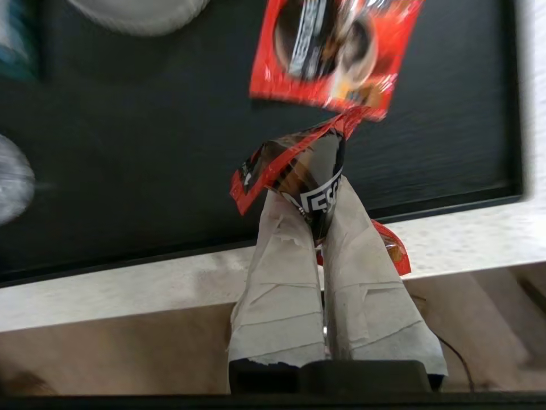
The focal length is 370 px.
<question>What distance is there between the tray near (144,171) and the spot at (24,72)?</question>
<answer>Close to 8.9 centimetres.</answer>
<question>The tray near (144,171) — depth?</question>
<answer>23.3 centimetres from the camera.</answer>
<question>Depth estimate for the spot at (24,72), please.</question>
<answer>Its depth is about 21.9 centimetres.</answer>
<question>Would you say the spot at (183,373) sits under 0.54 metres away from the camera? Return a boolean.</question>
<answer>False</answer>
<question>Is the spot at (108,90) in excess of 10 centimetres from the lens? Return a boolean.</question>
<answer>True</answer>
